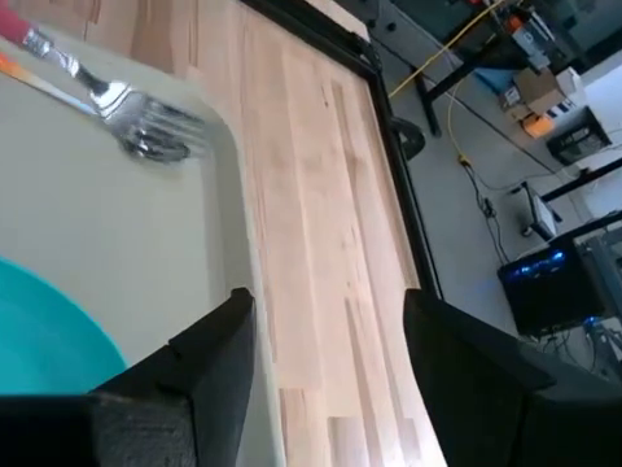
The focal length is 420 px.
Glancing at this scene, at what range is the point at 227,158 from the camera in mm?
405

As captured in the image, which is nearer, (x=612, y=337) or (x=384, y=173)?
(x=384, y=173)

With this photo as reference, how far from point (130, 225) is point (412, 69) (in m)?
3.620

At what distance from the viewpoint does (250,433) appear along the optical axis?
0.941 ft

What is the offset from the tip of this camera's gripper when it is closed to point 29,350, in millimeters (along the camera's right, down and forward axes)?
(-156, 44, 106)

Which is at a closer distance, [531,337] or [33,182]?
[33,182]

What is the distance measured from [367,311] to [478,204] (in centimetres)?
297.5

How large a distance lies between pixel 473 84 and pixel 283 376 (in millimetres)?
4860

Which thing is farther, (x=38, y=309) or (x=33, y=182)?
(x=33, y=182)

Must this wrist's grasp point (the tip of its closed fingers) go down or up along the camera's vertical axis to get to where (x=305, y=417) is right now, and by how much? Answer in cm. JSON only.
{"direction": "down", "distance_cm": 12.7}

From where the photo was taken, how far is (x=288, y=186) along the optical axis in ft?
1.472

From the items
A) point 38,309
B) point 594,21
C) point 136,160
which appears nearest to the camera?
point 38,309

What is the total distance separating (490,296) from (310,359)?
249.8cm

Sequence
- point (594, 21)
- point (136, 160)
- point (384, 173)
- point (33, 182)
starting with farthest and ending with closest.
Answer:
point (594, 21), point (384, 173), point (136, 160), point (33, 182)

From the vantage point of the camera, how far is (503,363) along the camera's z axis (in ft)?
0.220

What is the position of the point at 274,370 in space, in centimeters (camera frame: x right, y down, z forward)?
(-3.0, 10.8, 33.2)

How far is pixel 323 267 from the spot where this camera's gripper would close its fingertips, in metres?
0.317

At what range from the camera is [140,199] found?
321 millimetres

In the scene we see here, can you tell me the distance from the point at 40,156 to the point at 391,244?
0.385m

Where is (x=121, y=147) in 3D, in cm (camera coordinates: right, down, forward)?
(-15.3, -6.9, 33.1)

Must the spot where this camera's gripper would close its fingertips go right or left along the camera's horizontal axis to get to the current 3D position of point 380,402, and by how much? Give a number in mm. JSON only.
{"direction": "right", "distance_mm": 57}

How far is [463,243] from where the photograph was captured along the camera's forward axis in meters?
2.687

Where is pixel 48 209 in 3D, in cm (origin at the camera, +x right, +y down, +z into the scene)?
(-17.4, -1.6, 27.1)

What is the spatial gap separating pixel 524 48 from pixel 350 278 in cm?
279.2

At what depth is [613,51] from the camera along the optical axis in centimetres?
482.2

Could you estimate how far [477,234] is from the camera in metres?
2.896

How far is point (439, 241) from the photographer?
249.2 cm
